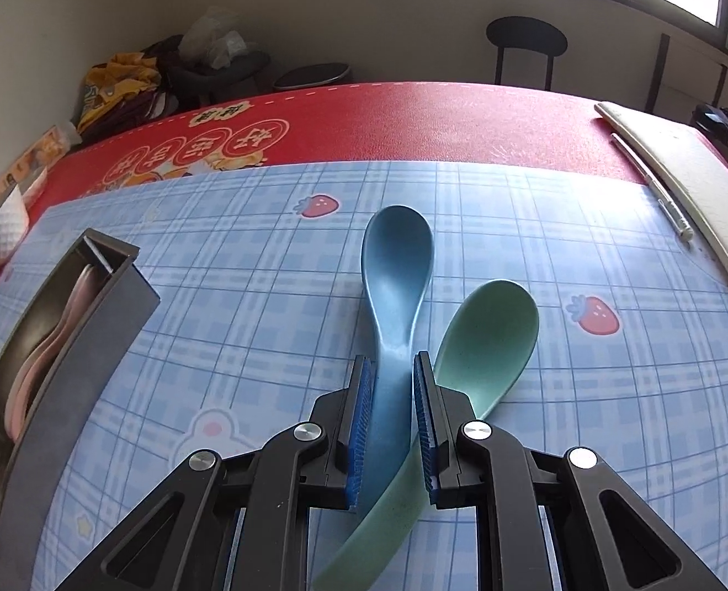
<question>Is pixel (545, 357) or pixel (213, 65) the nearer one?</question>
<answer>pixel (545, 357)</answer>
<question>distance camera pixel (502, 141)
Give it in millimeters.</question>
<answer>approximately 253 millimetres</answer>
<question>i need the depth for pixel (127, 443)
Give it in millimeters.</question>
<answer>approximately 134 millimetres</answer>
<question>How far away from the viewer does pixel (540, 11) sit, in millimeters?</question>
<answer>approximately 660 millimetres</answer>
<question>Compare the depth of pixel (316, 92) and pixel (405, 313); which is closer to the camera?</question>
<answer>pixel (405, 313)</answer>
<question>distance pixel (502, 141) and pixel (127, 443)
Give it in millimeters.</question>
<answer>approximately 341 millimetres</answer>
